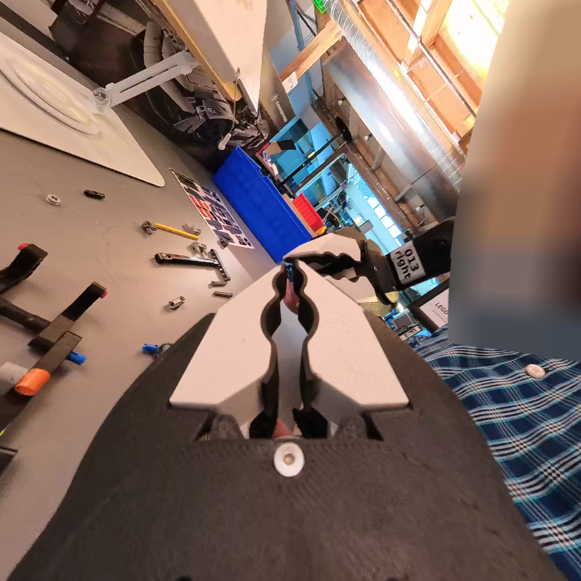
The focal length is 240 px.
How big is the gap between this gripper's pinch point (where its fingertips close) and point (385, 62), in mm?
4493

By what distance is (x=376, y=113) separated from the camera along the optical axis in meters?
3.923

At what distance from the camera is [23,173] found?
0.179 m

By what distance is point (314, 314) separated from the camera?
0.094 meters

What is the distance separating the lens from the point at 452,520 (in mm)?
41

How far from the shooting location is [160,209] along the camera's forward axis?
12.25 inches

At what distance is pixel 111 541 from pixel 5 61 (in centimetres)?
39.1

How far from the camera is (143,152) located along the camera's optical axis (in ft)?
1.192

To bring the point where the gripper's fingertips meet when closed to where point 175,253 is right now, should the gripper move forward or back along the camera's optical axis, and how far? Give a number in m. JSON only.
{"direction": "forward", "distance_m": 0.127}

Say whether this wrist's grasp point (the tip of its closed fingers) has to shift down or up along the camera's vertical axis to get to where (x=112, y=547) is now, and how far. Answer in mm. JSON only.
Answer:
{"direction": "down", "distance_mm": 56}

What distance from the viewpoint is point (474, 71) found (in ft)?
10.293

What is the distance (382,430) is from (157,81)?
42.7 centimetres

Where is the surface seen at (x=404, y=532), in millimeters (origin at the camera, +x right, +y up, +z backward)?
(19, -40, -40)

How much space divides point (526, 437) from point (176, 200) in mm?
442

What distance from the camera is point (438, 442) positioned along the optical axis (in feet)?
0.182

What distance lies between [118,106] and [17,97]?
22.2cm

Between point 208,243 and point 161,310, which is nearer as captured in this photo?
point 161,310

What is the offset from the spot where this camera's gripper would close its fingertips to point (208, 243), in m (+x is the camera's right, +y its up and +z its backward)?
(-0.124, 0.056, -0.218)

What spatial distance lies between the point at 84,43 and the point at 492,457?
588mm

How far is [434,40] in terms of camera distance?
3.324 m

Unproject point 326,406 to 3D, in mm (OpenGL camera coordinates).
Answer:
(10, -33, -69)

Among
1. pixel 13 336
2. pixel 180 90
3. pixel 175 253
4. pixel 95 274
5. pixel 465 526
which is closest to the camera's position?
pixel 465 526

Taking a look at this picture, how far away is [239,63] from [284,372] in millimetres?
417

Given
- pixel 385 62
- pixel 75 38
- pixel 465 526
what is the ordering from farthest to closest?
pixel 385 62 > pixel 75 38 > pixel 465 526

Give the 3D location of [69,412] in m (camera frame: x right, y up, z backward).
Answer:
(-0.108, -0.060, -0.119)

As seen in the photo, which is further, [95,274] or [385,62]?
[385,62]
